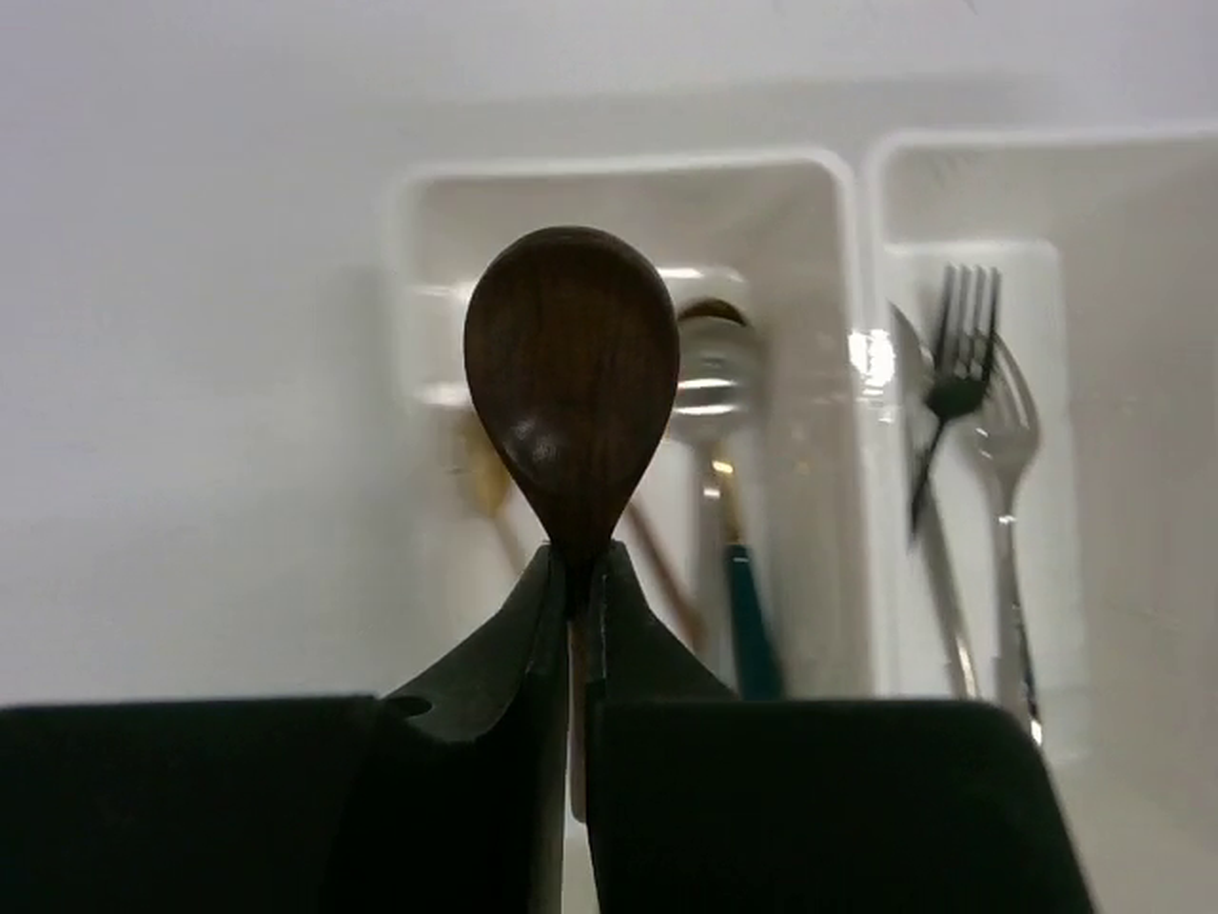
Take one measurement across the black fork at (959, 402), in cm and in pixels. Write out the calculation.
Physical size ≈ 2.1 cm
Edge pixels: (925, 397), (978, 405)
Size in pixels = √((978 - 925)² + (405 - 397)²) = 54 px
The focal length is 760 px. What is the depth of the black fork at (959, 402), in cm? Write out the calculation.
Distance from the camera = focal length × physical size / size in pixels = 760 × 2.1 / 54 = 29.6 cm
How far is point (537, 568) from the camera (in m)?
0.126
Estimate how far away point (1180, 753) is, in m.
0.294
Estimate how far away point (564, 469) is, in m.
0.126
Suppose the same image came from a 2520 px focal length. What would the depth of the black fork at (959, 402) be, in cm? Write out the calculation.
Distance from the camera = focal length × physical size / size in pixels = 2520 × 2.1 / 54 = 98.0 cm
